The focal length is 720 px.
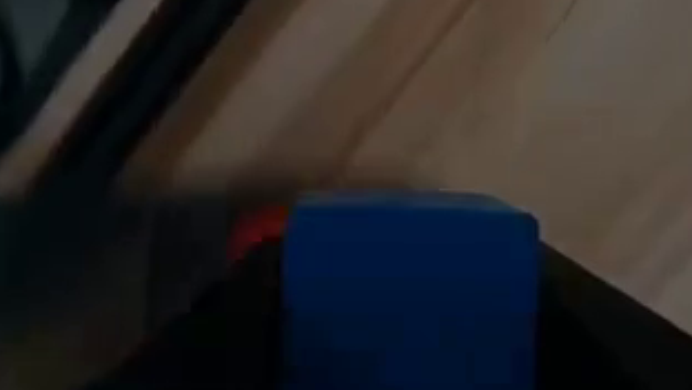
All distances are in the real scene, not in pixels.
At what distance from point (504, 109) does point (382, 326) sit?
181mm

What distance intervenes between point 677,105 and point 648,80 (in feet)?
0.04

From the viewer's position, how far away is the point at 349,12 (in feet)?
0.85

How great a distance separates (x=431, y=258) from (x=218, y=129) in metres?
0.20

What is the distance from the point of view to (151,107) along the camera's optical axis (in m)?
0.27

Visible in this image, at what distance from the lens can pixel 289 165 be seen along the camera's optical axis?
26.8 centimetres

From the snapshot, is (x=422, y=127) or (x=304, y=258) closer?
(x=304, y=258)

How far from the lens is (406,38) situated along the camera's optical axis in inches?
10.12

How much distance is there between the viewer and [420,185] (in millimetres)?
260

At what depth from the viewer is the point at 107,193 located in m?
0.28

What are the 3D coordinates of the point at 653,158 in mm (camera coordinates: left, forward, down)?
(-105, 245, -13)

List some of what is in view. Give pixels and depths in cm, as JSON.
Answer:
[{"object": "blue cube", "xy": [411, 326], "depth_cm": 8.6}]

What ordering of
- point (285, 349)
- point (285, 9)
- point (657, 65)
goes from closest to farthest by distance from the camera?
point (285, 349)
point (657, 65)
point (285, 9)

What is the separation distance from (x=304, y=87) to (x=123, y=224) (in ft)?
0.29

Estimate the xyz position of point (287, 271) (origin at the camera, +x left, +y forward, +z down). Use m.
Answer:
(0.007, 0.087, 0.009)

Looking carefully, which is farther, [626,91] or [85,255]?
[85,255]

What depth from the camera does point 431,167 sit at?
0.26 metres

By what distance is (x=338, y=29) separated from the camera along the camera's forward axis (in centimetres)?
26.1
